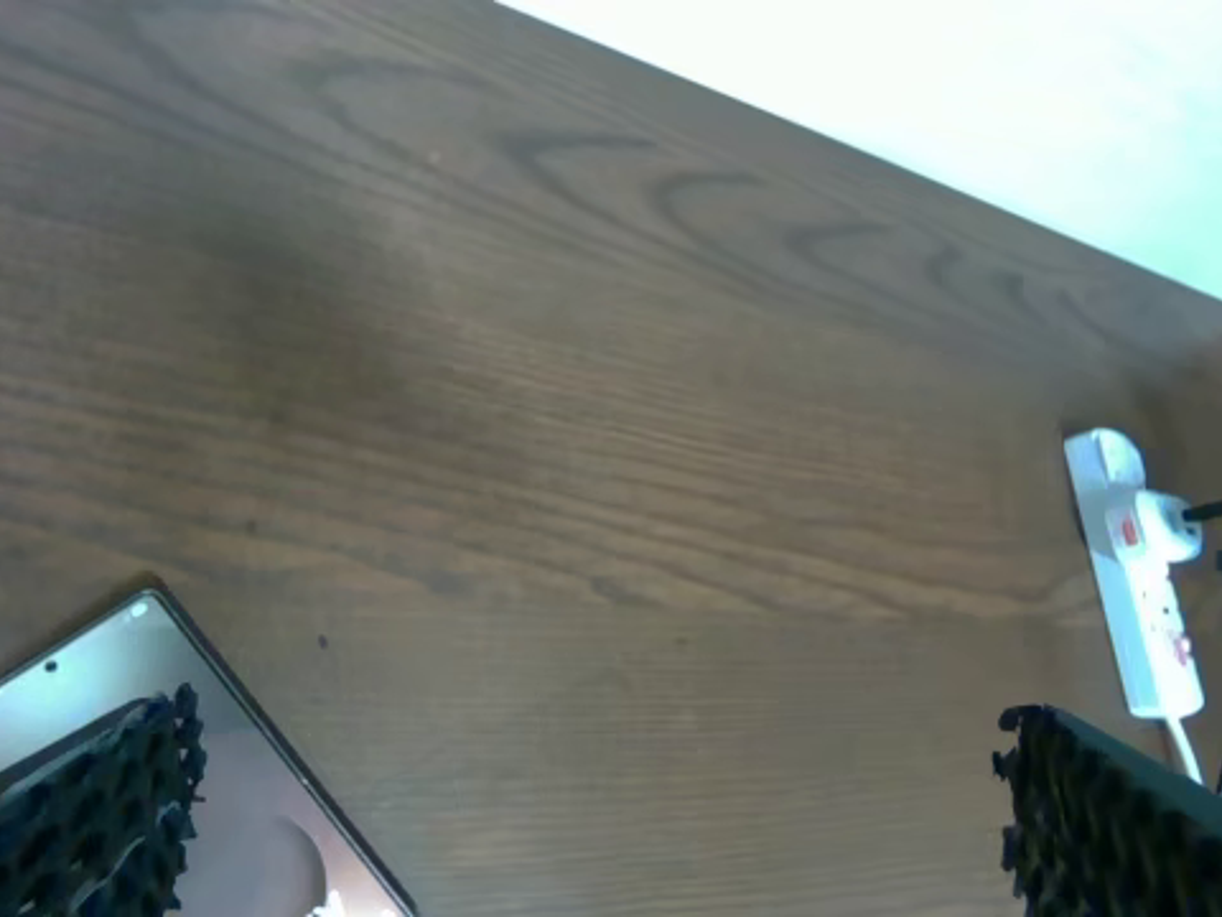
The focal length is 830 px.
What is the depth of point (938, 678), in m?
0.49
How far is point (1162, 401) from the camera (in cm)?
73.4
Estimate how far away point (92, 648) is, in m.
0.28
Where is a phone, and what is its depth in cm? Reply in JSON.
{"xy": [278, 854], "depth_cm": 28.8}
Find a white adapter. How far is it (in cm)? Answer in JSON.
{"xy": [1144, 538], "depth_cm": 55.2}
